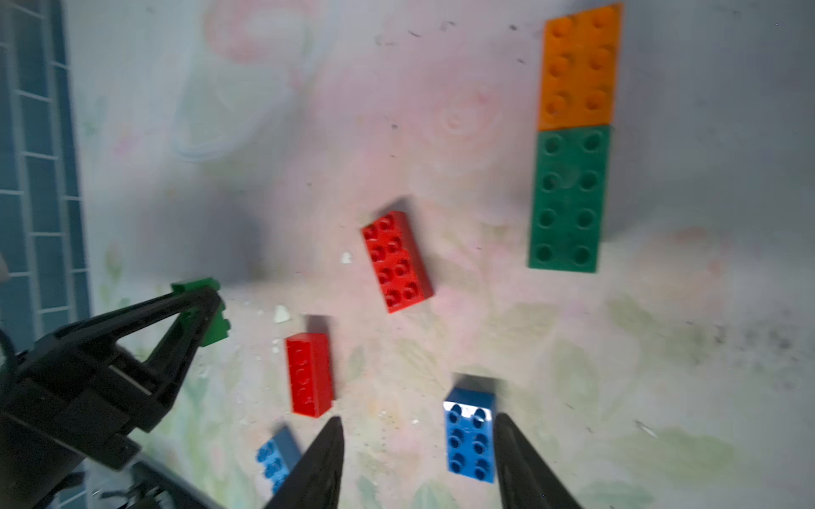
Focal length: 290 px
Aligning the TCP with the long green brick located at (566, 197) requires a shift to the right.
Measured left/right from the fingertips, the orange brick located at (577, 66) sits 7 cm right.
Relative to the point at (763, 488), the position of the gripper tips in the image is higher.
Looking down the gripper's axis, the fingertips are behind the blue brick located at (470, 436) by 6 cm.
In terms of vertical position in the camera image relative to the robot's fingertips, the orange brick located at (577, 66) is further up.
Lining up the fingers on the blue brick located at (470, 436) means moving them 4 cm right and 9 cm down.
